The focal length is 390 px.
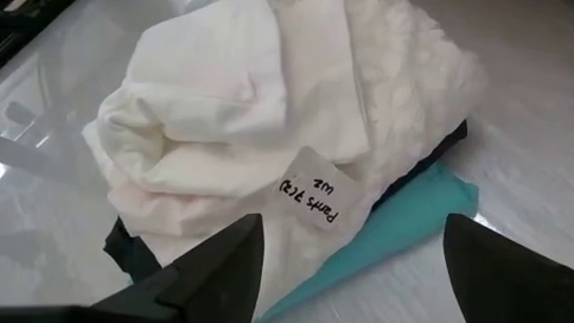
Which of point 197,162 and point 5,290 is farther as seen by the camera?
point 5,290

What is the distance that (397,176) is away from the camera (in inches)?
9.31

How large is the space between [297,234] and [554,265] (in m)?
0.169

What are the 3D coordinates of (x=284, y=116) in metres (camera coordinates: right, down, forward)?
(-0.001, -0.024, 0.211)

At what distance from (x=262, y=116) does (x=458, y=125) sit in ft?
0.431

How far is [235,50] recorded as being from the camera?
23.6 centimetres

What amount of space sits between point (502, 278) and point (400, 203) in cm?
19.3

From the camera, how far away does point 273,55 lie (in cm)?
22.4

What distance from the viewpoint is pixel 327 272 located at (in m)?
0.272

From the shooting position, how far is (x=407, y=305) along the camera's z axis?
0.249 metres

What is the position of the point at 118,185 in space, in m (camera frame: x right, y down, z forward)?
(-0.106, 0.015, 0.248)

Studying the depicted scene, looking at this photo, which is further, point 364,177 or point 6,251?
point 6,251

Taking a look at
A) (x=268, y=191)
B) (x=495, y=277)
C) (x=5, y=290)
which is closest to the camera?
(x=495, y=277)

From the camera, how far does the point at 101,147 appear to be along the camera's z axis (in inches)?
10.05

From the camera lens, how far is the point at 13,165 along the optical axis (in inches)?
21.25

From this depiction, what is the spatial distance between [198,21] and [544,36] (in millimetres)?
261

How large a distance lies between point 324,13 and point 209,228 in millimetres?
154

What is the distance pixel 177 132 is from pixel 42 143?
1.345 ft

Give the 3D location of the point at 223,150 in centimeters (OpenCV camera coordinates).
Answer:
(-3.7, -0.7, 22.9)

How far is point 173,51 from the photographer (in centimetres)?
25.0

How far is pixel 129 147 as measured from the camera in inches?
9.31

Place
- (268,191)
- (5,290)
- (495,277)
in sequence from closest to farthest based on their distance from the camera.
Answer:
1. (495,277)
2. (268,191)
3. (5,290)
